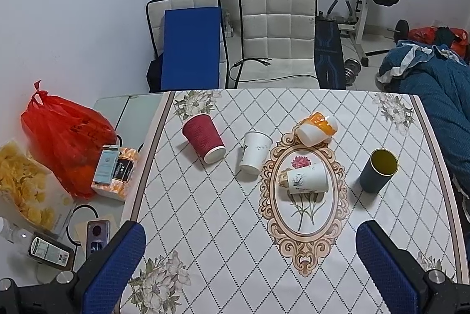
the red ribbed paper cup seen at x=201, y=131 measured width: 7 centimetres.
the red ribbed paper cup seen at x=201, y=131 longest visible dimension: 13 centimetres.
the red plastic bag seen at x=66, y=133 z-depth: 54 centimetres.
